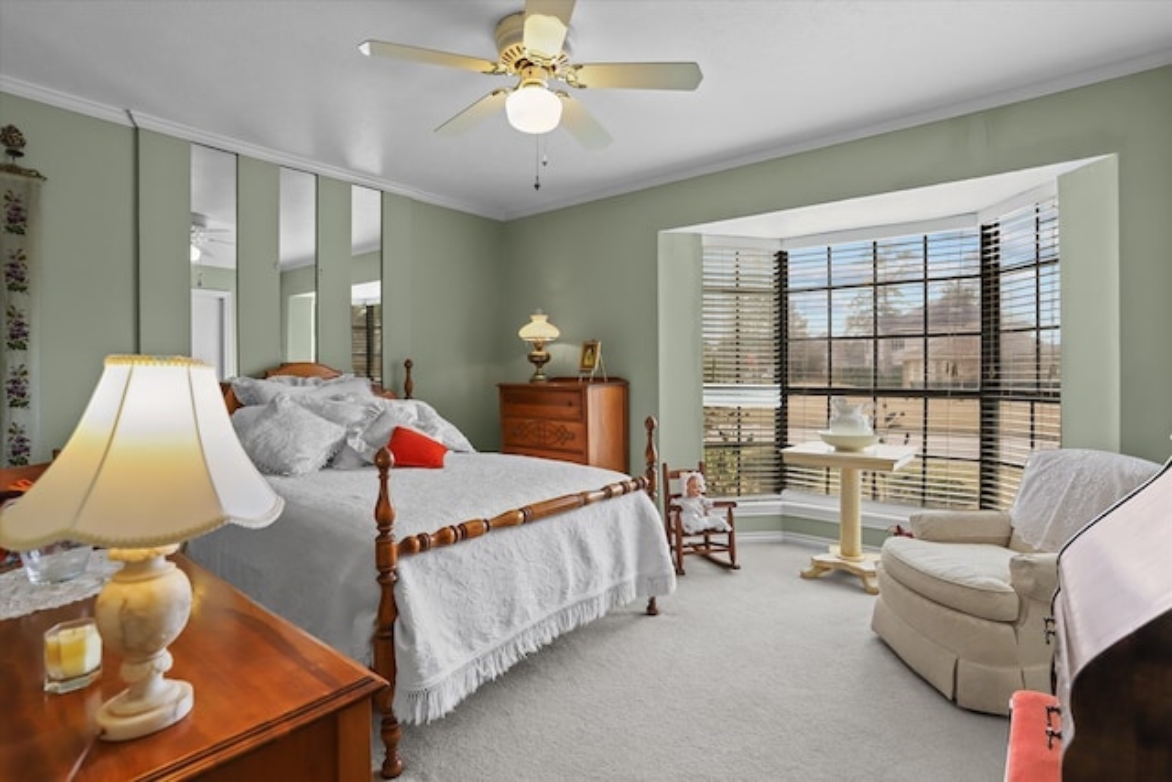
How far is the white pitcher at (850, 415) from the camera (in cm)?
349.6
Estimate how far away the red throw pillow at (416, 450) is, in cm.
318.4
